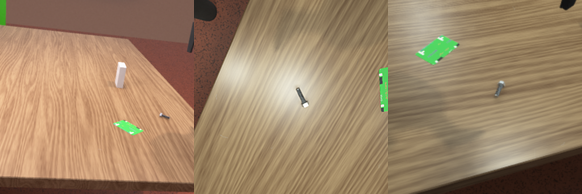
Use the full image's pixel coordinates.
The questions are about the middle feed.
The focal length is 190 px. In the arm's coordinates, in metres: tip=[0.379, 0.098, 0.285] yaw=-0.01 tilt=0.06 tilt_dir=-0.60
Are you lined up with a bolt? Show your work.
Bolt: at (302, 98)
Going straight down, the gripper lands at: (273, 76)
Gap right in the picture ~ 0.050 m
Gap up in the picture ~ -0.038 m
Picture right, in the arm's axes = (cos(yaw), sin(yaw)) = (cos(-0.01), sin(-0.01)) = (1.000, -0.010)
Picture up, in the arm's axes = (-sin(yaw), cos(yaw)) = (0.010, 1.000)
Move = gap right * picture right + gap up * picture up = 0.050 * (1.000, -0.010) + (-0.038) * (0.010, 1.000) = (0.050, -0.038) m
New position = tip + move = (0.379, 0.098) + (0.050, -0.038) = (0.429, 0.060) m
Distance to move = sqrt(0.050**2 + (-0.038)**2) = 0.063 m
Lined up (within 0.02 m)? 0.063 >= 0.02, so no
